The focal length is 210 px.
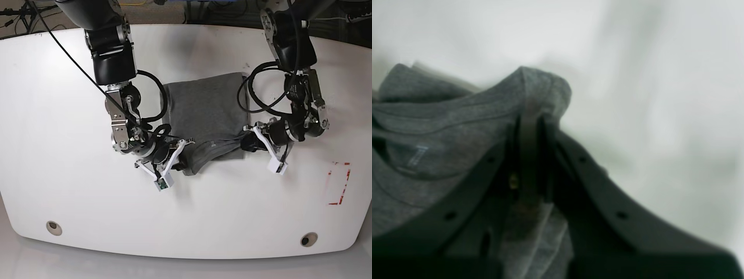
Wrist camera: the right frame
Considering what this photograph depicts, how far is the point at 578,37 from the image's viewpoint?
184mm

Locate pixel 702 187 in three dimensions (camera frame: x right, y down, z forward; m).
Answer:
(0.100, 0.034, 0.158)

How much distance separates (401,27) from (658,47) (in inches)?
10.19

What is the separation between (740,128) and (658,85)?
62 millimetres

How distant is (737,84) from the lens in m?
0.164

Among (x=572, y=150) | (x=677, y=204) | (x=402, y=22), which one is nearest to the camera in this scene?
(x=572, y=150)

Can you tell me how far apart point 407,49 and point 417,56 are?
0.017 m

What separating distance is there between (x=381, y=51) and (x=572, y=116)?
0.224 meters

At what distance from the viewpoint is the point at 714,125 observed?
0.163m

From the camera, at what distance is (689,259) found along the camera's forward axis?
0.041 metres

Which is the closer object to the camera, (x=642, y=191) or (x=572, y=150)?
(x=572, y=150)

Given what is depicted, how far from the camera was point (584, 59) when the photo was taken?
0.182m

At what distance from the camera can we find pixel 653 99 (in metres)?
0.170

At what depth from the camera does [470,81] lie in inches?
7.61

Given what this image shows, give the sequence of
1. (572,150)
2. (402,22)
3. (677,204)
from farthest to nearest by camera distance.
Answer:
(402,22), (677,204), (572,150)

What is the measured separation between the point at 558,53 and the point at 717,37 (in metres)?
0.121

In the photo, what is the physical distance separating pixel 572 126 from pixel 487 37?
0.121m

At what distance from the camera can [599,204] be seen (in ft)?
0.203

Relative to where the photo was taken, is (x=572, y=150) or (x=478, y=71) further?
(x=478, y=71)

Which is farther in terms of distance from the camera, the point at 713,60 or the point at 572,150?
the point at 713,60

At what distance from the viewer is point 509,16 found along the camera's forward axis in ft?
0.648

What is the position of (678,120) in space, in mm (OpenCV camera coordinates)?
(88, -14, 166)

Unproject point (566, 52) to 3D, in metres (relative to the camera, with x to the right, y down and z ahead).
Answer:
(0.007, -0.075, 0.184)
